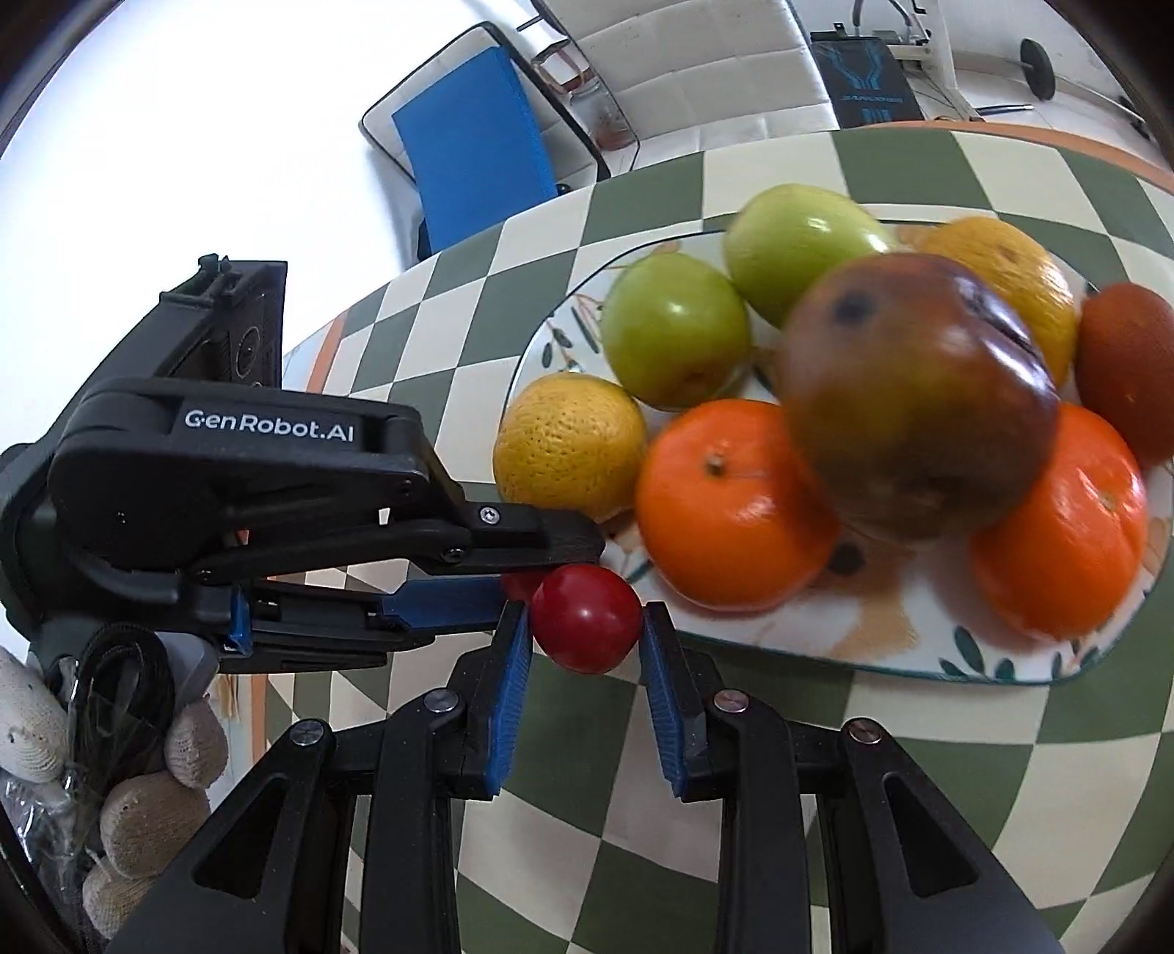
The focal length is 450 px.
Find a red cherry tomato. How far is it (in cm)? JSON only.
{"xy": [585, 614], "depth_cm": 11.1}
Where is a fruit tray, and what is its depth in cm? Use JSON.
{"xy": [907, 610], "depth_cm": 10.9}
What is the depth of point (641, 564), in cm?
16.3
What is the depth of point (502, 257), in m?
0.29
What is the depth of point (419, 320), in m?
0.33
